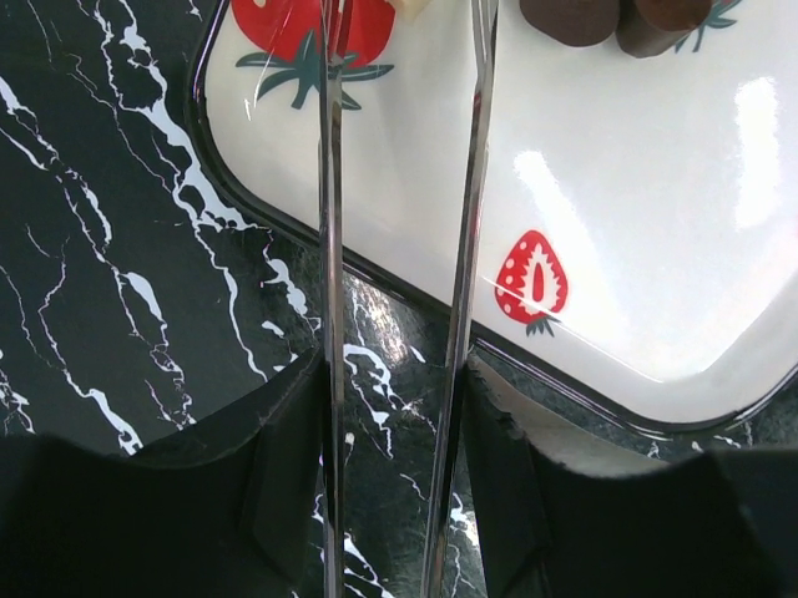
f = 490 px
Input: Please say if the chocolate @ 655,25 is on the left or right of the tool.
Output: Should be right.
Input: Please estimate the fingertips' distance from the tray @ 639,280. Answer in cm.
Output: That's about 11.6 cm.
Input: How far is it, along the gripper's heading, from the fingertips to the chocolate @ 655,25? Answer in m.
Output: The chocolate @ 655,25: 0.085 m.
